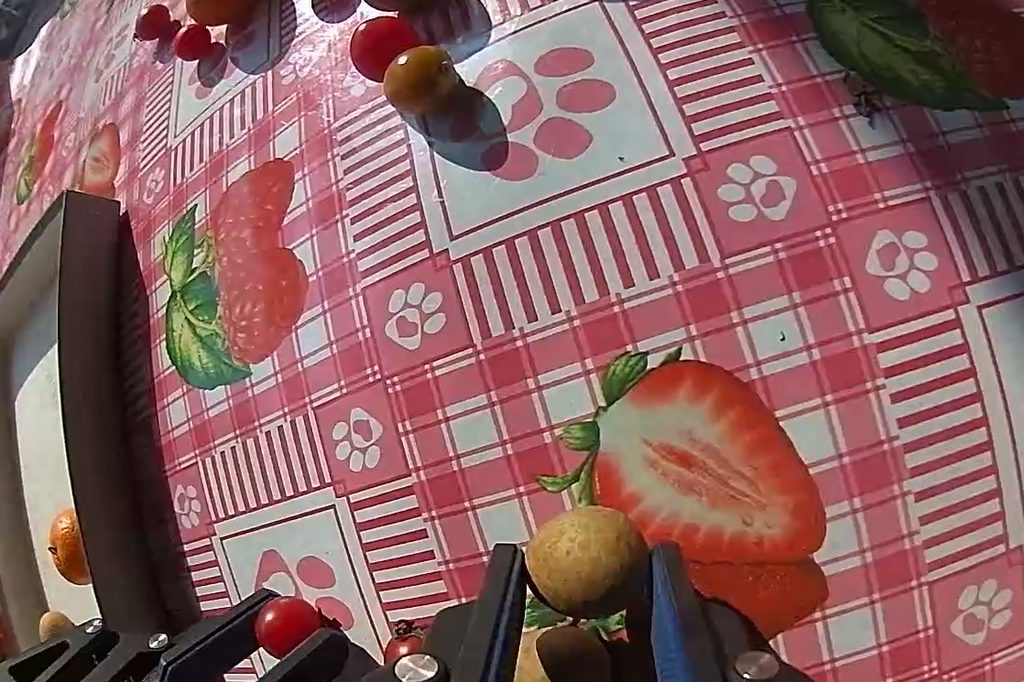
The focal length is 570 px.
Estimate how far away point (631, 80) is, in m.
0.134
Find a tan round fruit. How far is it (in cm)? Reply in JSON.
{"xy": [583, 561], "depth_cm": 10.8}
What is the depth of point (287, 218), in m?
0.163
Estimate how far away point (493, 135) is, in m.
0.143
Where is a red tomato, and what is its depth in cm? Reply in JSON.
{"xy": [385, 37], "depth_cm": 13.2}
